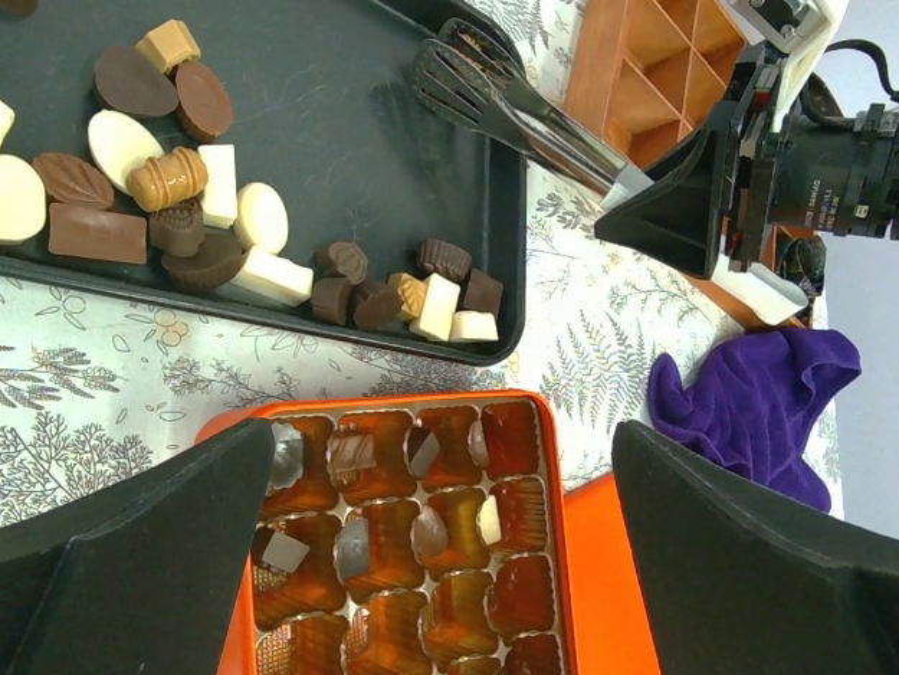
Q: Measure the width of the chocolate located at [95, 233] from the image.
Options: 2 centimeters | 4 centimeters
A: 2 centimeters
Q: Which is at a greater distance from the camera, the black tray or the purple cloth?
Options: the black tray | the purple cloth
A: the purple cloth
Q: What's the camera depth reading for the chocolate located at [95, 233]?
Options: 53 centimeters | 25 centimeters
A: 25 centimeters
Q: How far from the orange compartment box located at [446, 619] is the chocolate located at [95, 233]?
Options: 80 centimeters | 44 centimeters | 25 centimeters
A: 25 centimeters
